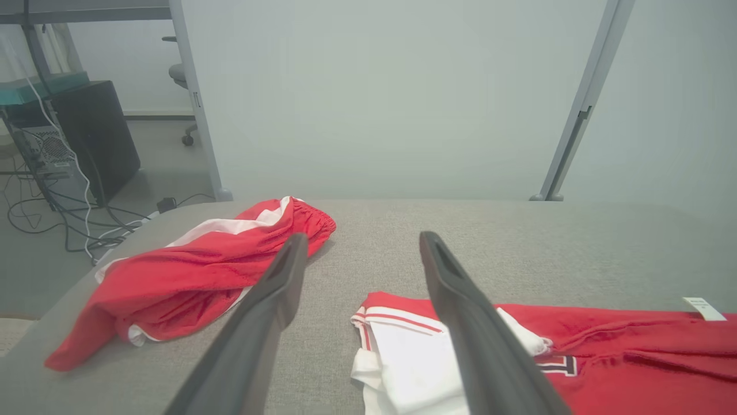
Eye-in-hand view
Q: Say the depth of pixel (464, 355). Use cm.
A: Approximately 6.5 centimeters.
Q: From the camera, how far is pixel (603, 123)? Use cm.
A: Approximately 76.2 centimeters.
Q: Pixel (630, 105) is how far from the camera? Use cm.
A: Approximately 73.6 centimeters.
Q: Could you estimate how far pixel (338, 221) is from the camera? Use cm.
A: Approximately 44.8 centimeters.
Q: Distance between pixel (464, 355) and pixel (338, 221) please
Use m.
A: Approximately 0.390 meters.
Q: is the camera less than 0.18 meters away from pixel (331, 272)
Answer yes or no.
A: No.
